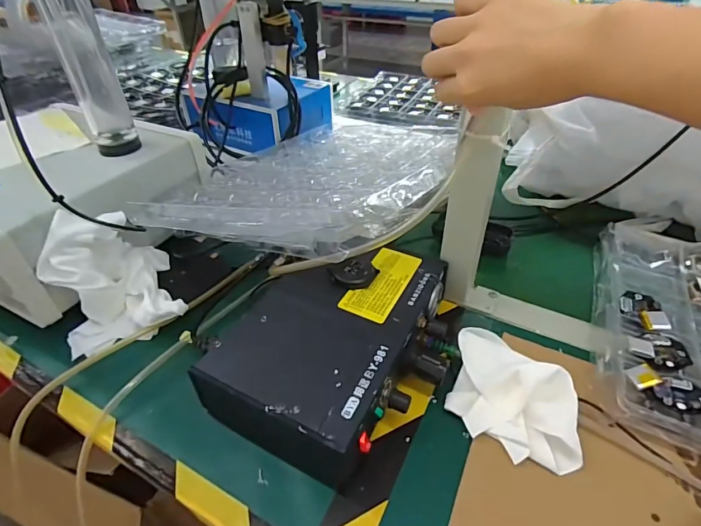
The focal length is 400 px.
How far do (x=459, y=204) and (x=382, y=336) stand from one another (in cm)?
15.5

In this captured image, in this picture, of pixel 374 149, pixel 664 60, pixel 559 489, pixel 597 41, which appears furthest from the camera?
pixel 374 149

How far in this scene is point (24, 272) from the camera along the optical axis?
16.33 inches

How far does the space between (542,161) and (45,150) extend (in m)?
0.682

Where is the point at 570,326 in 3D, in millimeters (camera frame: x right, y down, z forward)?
(246, 71, 449)

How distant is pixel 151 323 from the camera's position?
0.435 m

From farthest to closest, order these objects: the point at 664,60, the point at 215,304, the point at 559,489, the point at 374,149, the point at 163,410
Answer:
the point at 374,149 > the point at 215,304 > the point at 163,410 > the point at 559,489 > the point at 664,60

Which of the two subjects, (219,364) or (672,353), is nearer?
(219,364)

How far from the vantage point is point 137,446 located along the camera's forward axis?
36.5cm

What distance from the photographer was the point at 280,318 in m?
0.395

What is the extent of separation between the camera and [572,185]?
633 mm

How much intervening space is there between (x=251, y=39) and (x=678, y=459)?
75.1 cm

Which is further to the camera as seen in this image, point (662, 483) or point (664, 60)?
point (662, 483)

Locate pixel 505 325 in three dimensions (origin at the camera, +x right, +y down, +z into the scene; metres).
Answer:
(0.175, 0.069, 0.454)

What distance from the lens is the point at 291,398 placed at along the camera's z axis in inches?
12.94

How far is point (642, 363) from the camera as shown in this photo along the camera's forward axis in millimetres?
381

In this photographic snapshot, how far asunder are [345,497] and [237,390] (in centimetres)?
12.0

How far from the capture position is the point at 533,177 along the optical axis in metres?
0.644

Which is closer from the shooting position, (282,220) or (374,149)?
(282,220)

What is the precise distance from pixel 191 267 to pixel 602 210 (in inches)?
23.68

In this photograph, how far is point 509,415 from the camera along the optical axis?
357 mm

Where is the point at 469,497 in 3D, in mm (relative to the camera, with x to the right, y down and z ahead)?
(94, 183, 326)

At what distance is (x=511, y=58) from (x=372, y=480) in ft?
1.075
